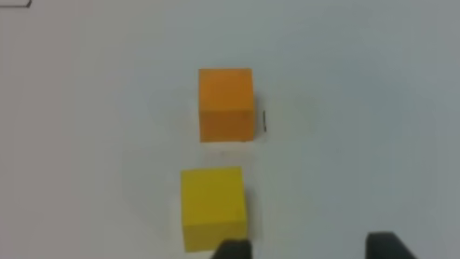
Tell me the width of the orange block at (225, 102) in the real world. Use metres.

0.039 metres.

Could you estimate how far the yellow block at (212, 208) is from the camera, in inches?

13.7 inches.

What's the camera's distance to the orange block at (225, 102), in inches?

15.5 inches.

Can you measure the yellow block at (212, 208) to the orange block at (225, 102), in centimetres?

8.2 centimetres.

